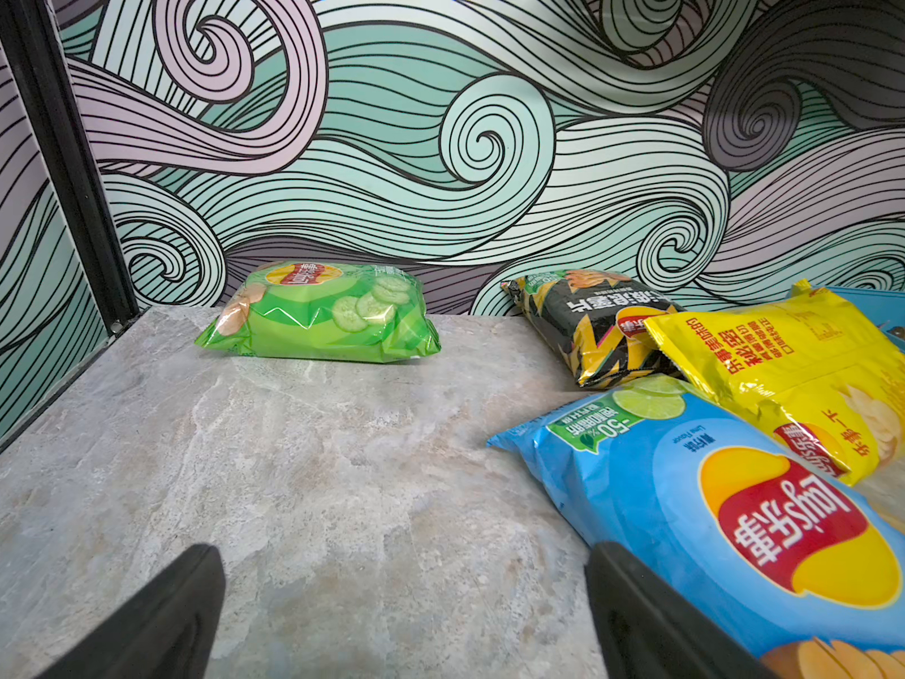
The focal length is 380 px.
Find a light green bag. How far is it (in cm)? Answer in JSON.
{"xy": [306, 309], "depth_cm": 34.3}
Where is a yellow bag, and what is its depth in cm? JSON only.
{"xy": [793, 361], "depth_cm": 29.3}
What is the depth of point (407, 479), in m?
0.270
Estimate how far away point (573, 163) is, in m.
0.460
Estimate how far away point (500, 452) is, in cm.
29.8
